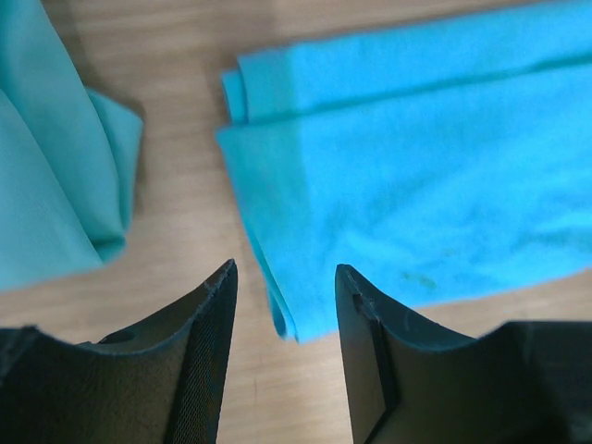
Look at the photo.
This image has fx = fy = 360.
What is the true 3D distance from the spot at [138, 86] to the spot at [380, 22], in inches?

4.3 inches.

Quick one: depth of the folded mint-green t-shirt at [46, 166], in inches?

5.2 inches.

Which is closer to the camera if you compare the spot at [372, 239] and the spot at [104, 147]?

The spot at [104, 147].

Which is at a greater distance from the camera, the spot at [524, 14] or the spot at [364, 327]?

The spot at [524, 14].

The spot at [380, 22] and the spot at [519, 113]: how much farther off is the second one, in inches?

1.0 inches.

